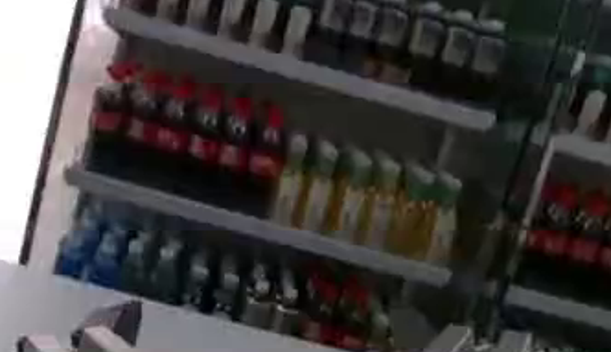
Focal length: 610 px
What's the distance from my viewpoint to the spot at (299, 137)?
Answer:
1.38 meters
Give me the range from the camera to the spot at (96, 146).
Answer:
1.31 meters
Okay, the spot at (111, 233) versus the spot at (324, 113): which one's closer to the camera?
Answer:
the spot at (111, 233)
